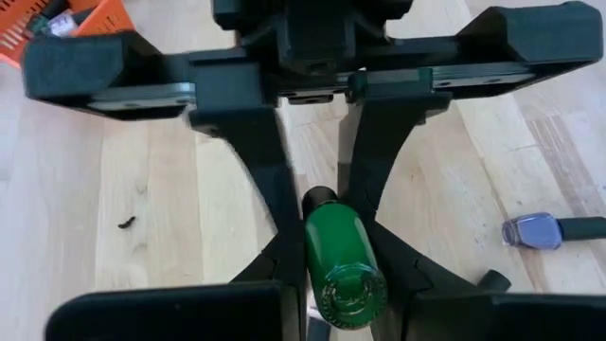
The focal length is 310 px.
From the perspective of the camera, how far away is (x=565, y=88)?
0.834 ft

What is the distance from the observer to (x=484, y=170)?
23.9 centimetres

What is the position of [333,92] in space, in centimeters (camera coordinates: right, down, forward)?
(1.1, -3.1, 11.7)

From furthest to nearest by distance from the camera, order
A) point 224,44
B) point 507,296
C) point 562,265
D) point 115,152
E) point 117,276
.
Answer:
1. point 224,44
2. point 115,152
3. point 117,276
4. point 562,265
5. point 507,296

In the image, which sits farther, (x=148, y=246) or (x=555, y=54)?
(x=148, y=246)

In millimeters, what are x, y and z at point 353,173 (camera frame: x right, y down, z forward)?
(17, 0, 108)

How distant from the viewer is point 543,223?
0.21 metres

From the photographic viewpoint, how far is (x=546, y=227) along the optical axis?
0.21m

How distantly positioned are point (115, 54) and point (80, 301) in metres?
0.08

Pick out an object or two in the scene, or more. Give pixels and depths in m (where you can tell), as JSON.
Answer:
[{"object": "dark cap", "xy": [320, 201]}, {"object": "green nail polish bottle", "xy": [339, 254], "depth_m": 0.074}]

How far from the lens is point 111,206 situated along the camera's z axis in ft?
0.88

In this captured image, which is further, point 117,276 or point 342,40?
point 117,276

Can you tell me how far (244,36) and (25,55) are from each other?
63mm

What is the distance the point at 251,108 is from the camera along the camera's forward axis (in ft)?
0.30

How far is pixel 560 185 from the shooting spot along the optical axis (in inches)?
9.00

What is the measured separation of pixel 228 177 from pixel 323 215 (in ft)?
0.62

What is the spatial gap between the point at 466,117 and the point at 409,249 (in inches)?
8.61

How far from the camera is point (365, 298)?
0.07m
